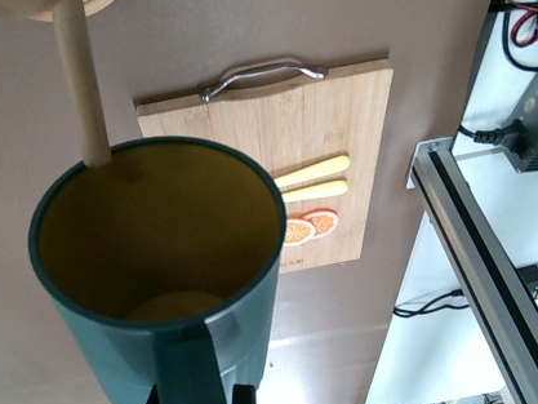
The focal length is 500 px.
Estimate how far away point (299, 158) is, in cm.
53.5
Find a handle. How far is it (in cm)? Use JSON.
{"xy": [194, 399], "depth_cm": 13.6}
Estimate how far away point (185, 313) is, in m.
0.22
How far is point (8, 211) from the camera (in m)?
0.56
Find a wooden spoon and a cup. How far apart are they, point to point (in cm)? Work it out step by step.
Wooden spoon: pixel (80, 70), depth ≈ 15.3 cm
Cup: pixel (156, 244), depth ≈ 21.2 cm
Offset in the image plane ≈ 5.6 cm
Depth offset = 21.2 − 15.3 = 5.9 cm
Straight-line distance = √(offset in the image plane² + depth offset²) = √(5.6² + 5.9²) = 8.1 cm
